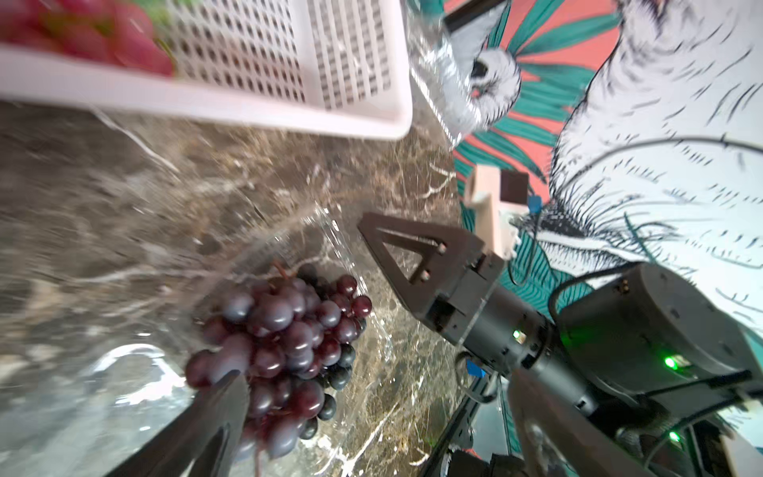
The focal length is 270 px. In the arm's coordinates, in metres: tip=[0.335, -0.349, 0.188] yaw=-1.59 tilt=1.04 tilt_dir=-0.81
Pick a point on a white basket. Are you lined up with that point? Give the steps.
White basket: at (303, 65)
Going straight down, the gripper lands at: (251, 346)
Gap right in the picture ~ 0.068 m
Gap up in the picture ~ 0.250 m
Picture right, in the arm's axes = (cos(yaw), sin(yaw)) = (cos(-1.59), sin(-1.59)) = (-0.019, -1.000)
Picture up, in the arm's axes = (-sin(yaw), cos(yaw)) = (1.000, -0.019)
Move = gap right * picture right + gap up * picture up = 0.068 * (-0.019, -1.000) + 0.250 * (1.000, -0.019) = (0.249, -0.073) m
New position = tip + move = (0.335, -0.349) + (0.249, -0.073) = (0.584, -0.422) m
Length of the move = sqrt(0.249**2 + (-0.073)**2) = 0.259 m
Lined up (within 0.02 m)? 0.259 >= 0.02, so no
